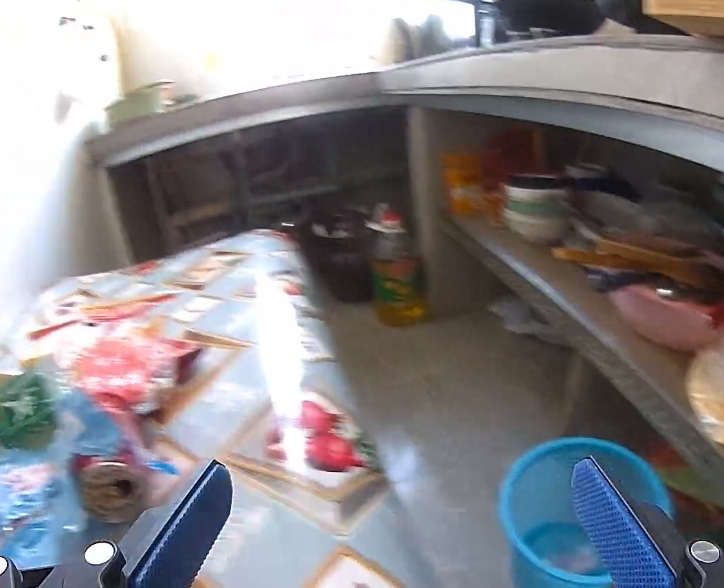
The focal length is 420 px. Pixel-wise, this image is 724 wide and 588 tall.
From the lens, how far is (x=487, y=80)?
1.813ft

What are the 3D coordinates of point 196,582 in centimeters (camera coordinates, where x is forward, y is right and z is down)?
(19.6, -10.5, 16.7)

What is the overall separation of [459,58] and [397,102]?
55.3 cm

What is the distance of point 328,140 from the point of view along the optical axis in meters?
1.47

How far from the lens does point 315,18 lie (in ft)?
4.99

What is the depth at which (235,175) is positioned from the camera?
1.54 m

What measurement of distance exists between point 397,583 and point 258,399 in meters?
0.20

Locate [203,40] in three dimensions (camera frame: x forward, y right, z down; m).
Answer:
(1.452, -0.678, -1.071)

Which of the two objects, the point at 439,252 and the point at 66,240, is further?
the point at 439,252

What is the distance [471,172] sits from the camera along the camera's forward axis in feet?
3.52

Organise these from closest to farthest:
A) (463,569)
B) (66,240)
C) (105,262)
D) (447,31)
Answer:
(463,569) → (66,240) → (105,262) → (447,31)

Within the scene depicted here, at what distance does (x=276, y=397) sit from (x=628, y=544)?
30.8 cm

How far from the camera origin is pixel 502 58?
1.628 ft

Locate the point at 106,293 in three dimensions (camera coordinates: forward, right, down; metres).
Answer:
(0.660, -0.458, -0.015)

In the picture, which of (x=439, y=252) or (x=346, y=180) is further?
(x=346, y=180)

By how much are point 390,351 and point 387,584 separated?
3.261 ft

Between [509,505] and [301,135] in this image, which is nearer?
[509,505]

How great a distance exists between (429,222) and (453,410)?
0.51 m

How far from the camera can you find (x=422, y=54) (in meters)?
1.40

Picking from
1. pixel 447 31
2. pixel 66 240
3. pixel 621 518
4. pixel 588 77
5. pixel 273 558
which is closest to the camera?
pixel 621 518

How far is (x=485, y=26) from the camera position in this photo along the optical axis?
0.97 meters

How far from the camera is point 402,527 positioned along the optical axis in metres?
0.24

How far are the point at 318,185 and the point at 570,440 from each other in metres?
1.27
